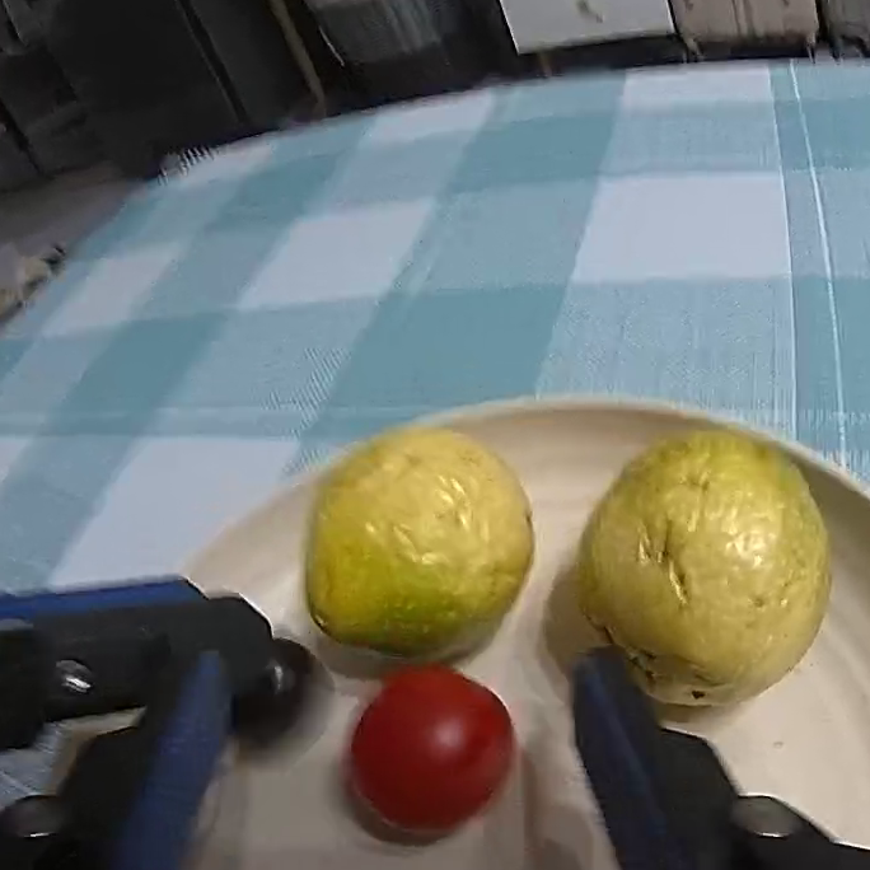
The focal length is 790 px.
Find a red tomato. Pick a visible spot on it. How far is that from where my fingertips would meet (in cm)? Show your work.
Where the fingertips would meet: at (405, 692), depth ≈ 12.9 cm
Red tomato: at (435, 740), depth ≈ 13.3 cm
Forward = object depth - fingertip depth = 13.3 - 12.9 = 0.4 cm
Right of the fingertips ≈ 0.5 cm
Down from the fingertips ≈ 1.0 cm
Straight-line distance = sqrt(forward^2 + right^2 + down^2) = sqrt(0.4^2 + 0.5^2 + 1.0^2) = 1.2 cm
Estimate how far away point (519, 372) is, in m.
0.24
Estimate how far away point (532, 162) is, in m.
0.33
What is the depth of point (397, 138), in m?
0.40
